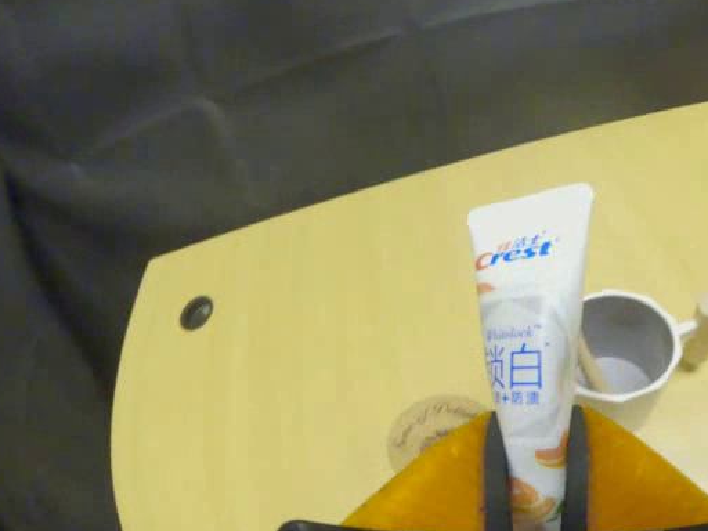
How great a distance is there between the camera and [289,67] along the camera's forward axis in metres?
0.557

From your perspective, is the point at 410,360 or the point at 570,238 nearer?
the point at 570,238

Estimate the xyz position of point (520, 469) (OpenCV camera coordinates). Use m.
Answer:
(0.041, 0.068, 0.107)

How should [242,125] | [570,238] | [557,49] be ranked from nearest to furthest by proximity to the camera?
[570,238] → [557,49] → [242,125]

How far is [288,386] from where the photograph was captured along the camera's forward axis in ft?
1.481

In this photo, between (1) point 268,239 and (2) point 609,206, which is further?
(1) point 268,239

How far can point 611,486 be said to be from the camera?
8.3 cm

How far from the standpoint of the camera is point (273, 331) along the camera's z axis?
1.681 feet

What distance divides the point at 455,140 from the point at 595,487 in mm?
611

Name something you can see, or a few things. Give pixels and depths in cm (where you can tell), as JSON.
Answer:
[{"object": "white toothpaste tube", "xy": [530, 296], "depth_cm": 11.1}, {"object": "toothbrush", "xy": [592, 364]}, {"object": "round wooden coaster", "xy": [426, 422], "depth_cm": 36.4}]

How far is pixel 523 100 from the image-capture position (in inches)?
22.10

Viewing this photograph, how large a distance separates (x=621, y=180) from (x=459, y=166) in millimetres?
228

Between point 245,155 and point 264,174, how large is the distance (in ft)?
0.154

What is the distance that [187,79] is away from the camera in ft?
1.840

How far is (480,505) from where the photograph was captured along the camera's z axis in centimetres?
8.8

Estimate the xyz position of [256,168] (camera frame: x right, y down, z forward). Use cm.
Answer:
(-16.0, -16.0, 65.9)

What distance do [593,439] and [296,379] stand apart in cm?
37.8

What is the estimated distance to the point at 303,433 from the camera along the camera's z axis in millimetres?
407
